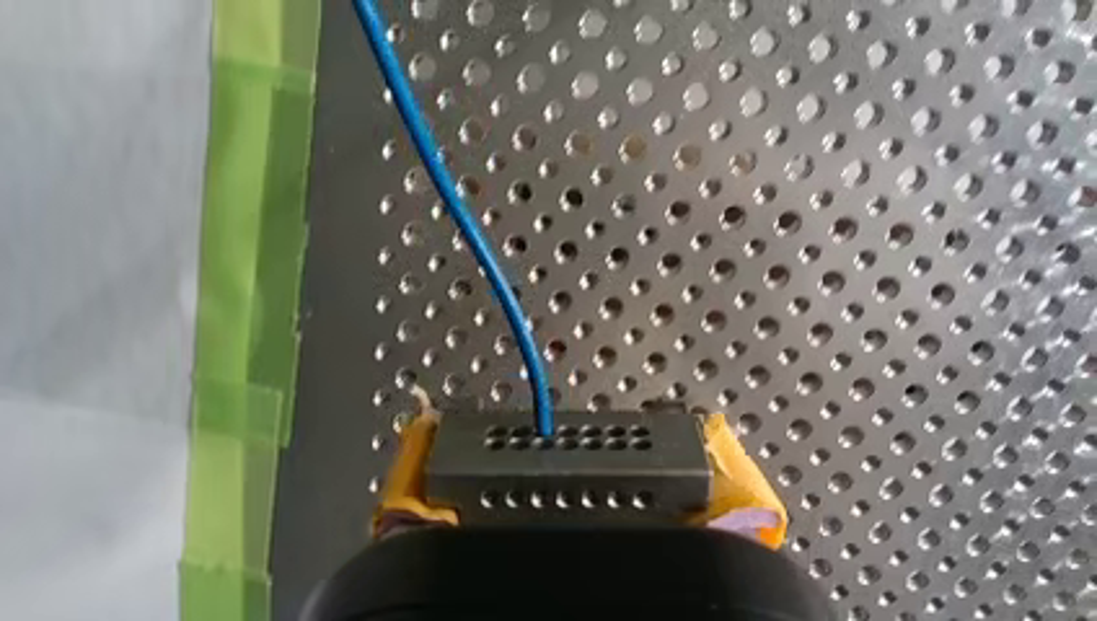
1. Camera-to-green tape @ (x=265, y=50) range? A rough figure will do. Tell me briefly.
Looks like 0.29 m.
